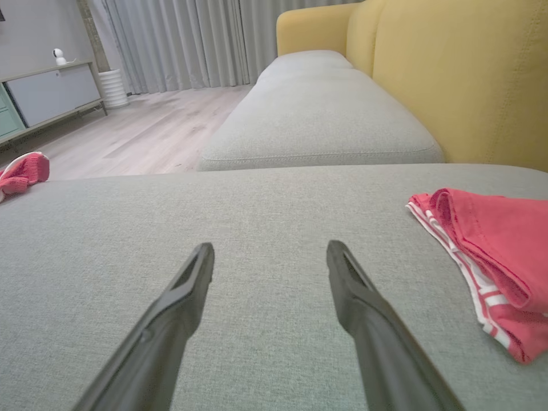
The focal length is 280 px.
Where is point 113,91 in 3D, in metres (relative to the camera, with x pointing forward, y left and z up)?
(3.043, 1.726, 1.227)

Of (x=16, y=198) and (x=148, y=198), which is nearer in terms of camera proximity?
(x=148, y=198)

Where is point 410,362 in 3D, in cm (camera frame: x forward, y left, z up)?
(6.0, -3.0, -3.5)

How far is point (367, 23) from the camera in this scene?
5.167 ft

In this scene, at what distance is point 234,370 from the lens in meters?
0.18

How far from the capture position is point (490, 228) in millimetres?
238

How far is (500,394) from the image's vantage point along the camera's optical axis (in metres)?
0.16

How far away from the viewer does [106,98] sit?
3.00 m

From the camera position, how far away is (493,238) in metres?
0.23

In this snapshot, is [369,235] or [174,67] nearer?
[369,235]

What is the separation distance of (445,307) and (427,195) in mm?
137

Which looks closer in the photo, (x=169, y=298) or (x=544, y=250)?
(x=169, y=298)

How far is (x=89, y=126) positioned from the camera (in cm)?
254.9

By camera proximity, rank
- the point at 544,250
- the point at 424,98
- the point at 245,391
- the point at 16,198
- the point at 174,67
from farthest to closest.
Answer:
the point at 174,67
the point at 424,98
the point at 16,198
the point at 544,250
the point at 245,391

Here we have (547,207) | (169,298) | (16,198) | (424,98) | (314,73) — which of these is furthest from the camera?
(314,73)

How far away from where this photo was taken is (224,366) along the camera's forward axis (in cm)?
18.2

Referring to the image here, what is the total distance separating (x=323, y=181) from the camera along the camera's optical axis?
0.40 meters

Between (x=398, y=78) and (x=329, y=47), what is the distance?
1.78 meters

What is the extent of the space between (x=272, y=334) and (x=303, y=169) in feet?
1.02

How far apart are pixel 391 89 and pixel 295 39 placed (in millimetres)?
1826

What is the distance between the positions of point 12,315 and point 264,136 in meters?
0.55

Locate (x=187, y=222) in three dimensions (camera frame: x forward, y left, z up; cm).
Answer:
(32.0, 10.0, -2.0)

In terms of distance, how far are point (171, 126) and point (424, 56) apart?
1908mm
